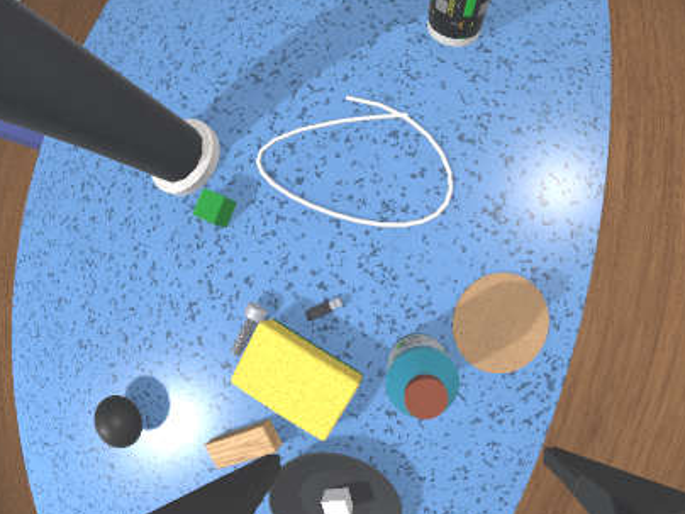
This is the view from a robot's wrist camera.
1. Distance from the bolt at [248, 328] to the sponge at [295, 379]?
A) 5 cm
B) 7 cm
B)
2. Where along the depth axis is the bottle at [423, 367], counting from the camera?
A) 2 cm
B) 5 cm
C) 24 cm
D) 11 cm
C)
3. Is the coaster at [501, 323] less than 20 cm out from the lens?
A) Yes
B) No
B)
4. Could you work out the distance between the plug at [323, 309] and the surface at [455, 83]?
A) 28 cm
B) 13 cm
A)
